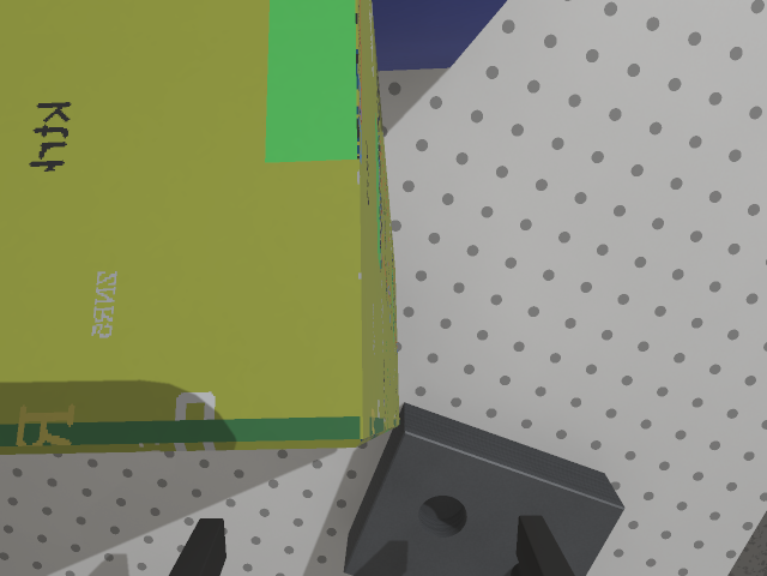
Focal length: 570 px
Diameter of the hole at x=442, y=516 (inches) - 0.6 inches
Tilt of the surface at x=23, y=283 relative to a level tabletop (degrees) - 29°
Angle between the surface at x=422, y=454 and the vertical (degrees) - 90°
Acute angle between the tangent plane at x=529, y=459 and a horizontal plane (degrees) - 90°
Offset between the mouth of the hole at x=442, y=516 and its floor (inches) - 0.4 inches
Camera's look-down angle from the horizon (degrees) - 74°
